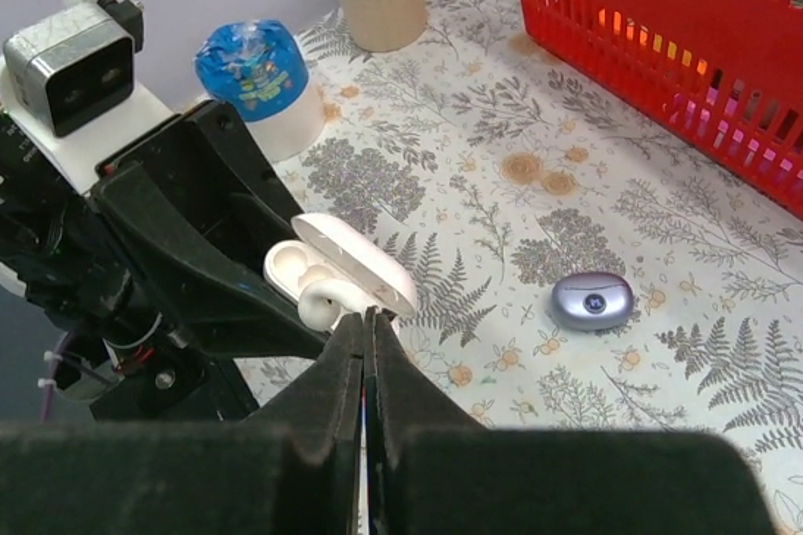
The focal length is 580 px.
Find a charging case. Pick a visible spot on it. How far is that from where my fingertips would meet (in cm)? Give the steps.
Where the fingertips would meet: at (365, 326), depth ≈ 14.9 cm
Charging case: at (332, 249), depth ≈ 24.0 cm
Ahead = object depth − fingertip depth = 24.0 − 14.9 = 9.1 cm
Right of the fingertips ≈ -1.4 cm
Down from the fingertips ≈ -2.0 cm
Total distance = √(ahead² + right² + down²) = √(9.1² + (-1.4)² + (-2.0)²) = 9.4 cm
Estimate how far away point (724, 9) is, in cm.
40.3
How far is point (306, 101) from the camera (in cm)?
62.2
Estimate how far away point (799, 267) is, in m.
0.460
